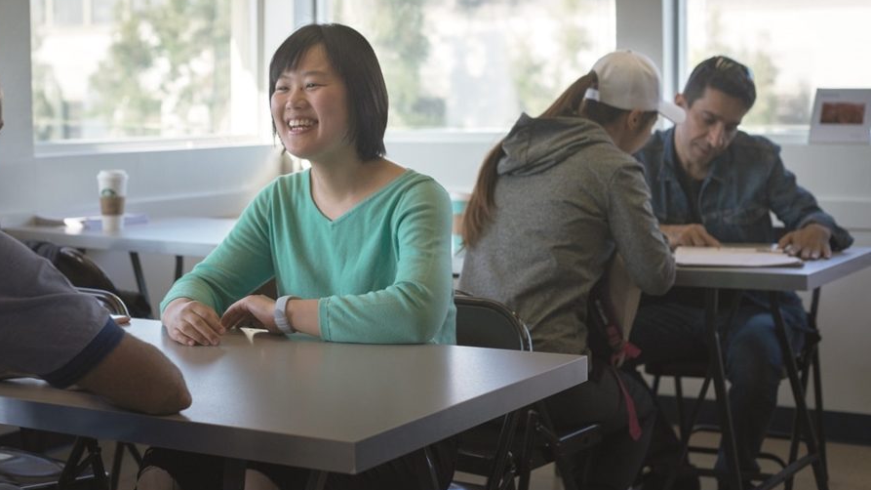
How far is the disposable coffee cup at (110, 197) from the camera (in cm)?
434.0
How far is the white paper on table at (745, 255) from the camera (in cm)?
336.1
